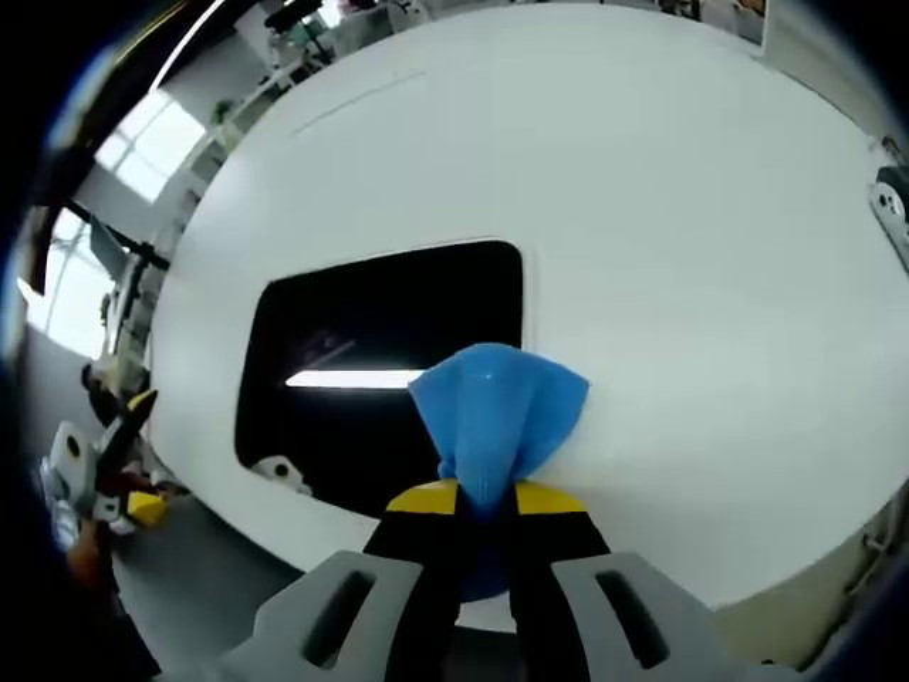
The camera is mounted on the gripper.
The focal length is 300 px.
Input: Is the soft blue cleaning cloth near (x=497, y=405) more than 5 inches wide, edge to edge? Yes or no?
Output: No.
